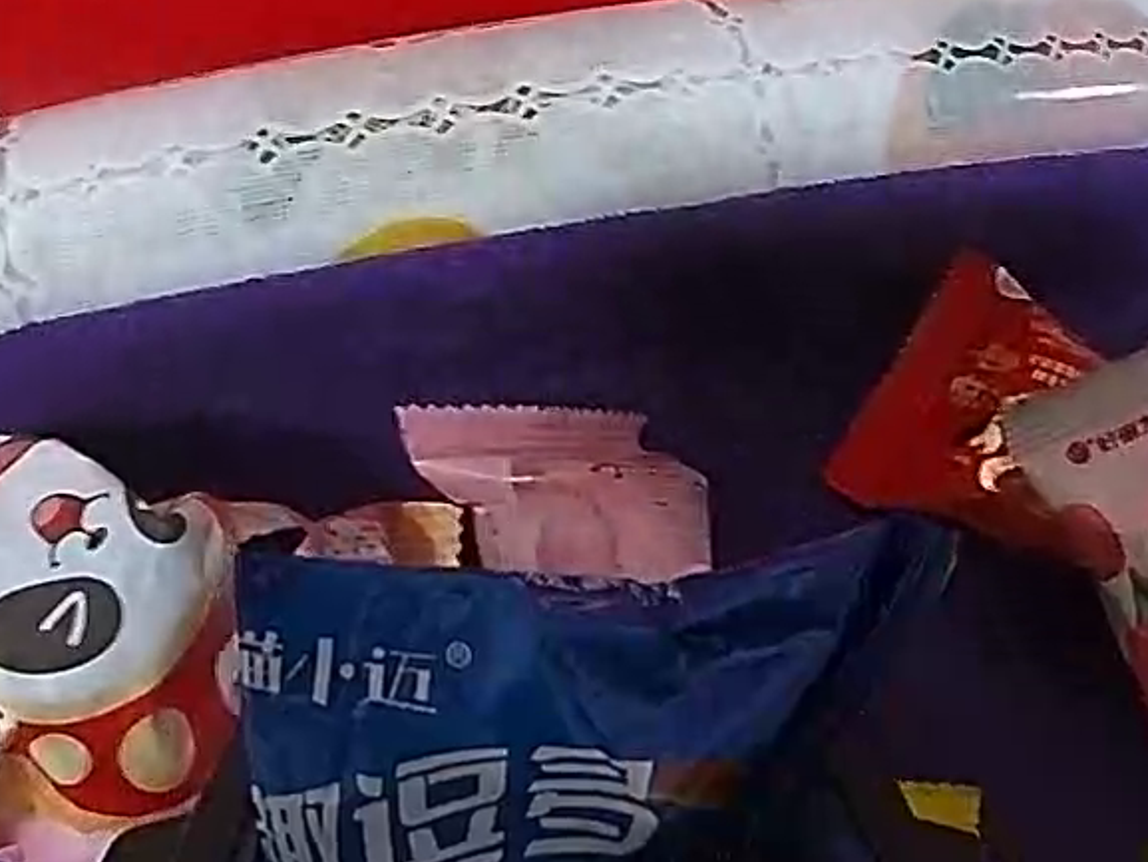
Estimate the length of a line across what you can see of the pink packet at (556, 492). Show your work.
Real span ~ 3.8 cm
Edge pixels: (433, 488), (708, 498)
Span in the image = sqrt((708 - 433)**2 + (498 - 488)**2) = 275 px
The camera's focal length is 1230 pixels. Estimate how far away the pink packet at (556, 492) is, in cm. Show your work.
Depth = focal length * real span / span in the image = 1230 * 3.8 / 275 = 17.0 cm
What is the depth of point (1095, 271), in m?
0.224
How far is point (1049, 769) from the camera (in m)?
0.182
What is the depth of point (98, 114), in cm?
17.8
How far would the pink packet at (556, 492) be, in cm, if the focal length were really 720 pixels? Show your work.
Depth = focal length * real span / span in the image = 720 * 3.8 / 275 = 9.9 cm
